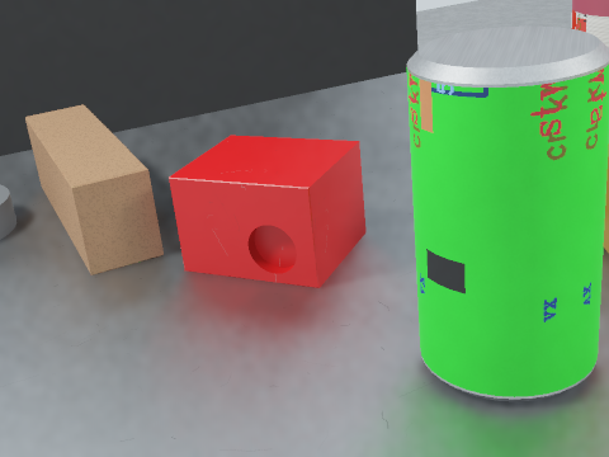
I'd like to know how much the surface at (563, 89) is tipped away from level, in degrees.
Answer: Around 90°.
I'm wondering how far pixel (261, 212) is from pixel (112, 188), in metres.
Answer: Around 0.083 m.
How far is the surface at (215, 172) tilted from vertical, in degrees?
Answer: Around 90°.
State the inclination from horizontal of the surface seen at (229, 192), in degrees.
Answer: Around 90°.
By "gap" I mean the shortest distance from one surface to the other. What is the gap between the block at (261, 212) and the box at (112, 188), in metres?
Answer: Around 0.021 m.
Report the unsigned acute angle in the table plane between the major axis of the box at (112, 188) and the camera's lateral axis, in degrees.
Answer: Around 65°.
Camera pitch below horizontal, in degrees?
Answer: Around 24°.
